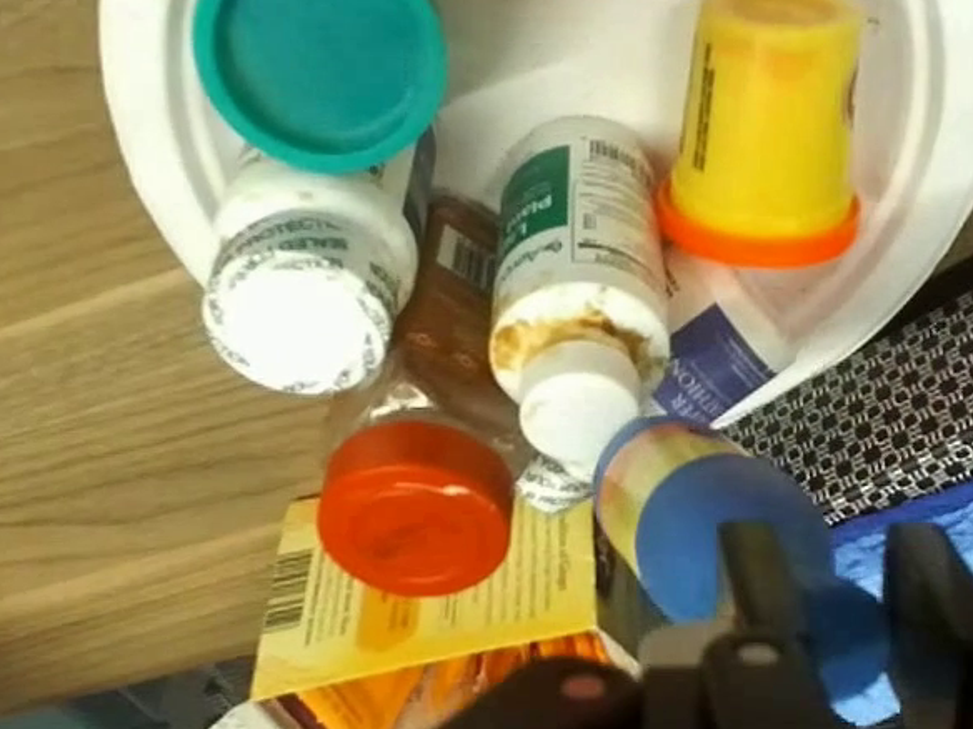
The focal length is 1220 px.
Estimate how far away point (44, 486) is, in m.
0.41
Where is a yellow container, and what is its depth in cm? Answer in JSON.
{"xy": [762, 210], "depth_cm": 28.9}
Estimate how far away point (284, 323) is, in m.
0.26
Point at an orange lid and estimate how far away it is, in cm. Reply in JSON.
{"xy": [414, 518], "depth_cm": 27.6}
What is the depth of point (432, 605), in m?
0.37
